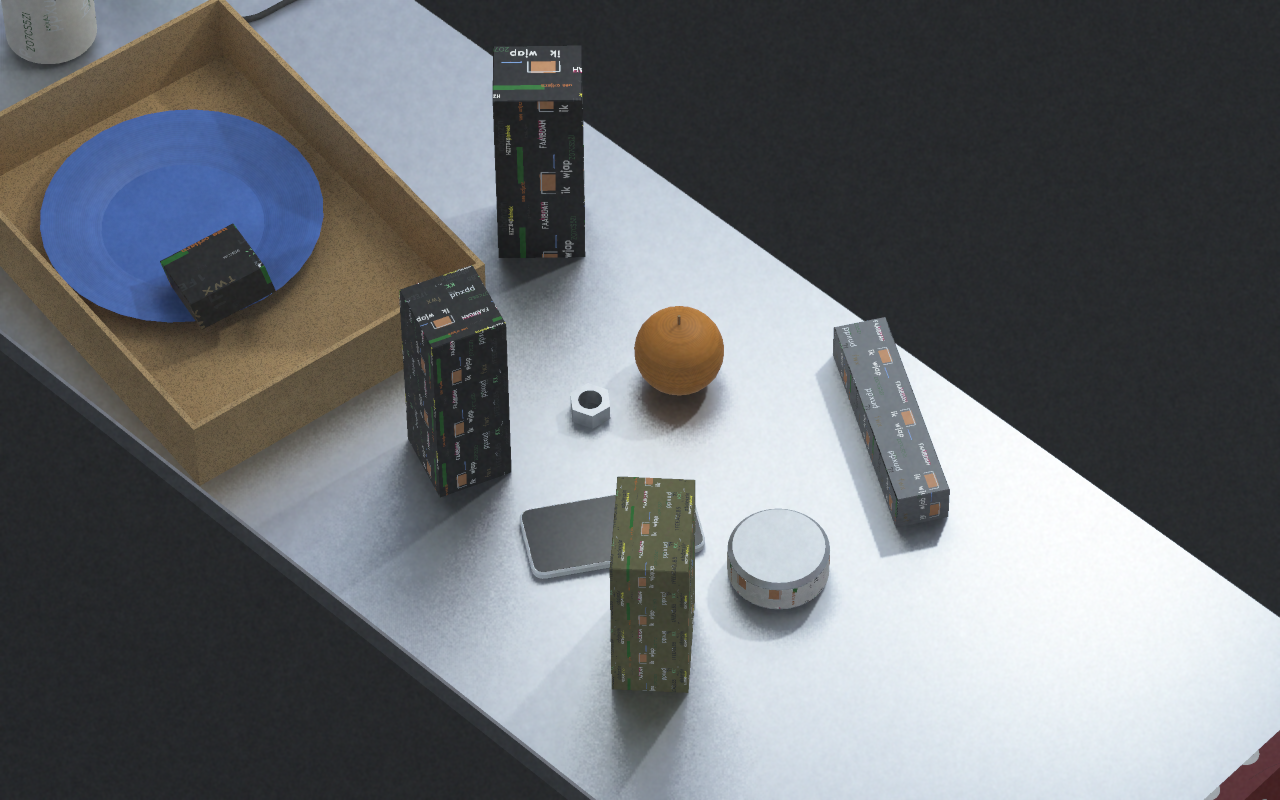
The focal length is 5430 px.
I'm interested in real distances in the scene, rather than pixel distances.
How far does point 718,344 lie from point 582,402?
0.128m

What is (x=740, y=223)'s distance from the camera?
601.1 cm

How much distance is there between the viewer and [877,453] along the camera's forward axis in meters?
4.558

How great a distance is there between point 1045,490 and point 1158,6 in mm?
1747

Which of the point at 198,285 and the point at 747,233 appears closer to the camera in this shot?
the point at 198,285

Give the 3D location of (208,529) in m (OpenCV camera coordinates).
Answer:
(-0.456, 0.137, 5.742)

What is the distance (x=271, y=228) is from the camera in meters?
4.749

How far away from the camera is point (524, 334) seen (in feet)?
15.362

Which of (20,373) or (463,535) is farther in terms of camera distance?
(20,373)

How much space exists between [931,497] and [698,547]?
0.651 feet

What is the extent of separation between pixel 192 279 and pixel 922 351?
1419mm

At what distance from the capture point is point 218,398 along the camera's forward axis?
4.635 m

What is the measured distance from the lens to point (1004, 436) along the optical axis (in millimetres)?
4608

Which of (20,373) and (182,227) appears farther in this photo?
(20,373)

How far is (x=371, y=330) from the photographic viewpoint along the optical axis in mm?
4591

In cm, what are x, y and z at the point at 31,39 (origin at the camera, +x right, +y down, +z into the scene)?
(-54.4, -32.2, 485.7)

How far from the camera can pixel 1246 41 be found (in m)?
6.182
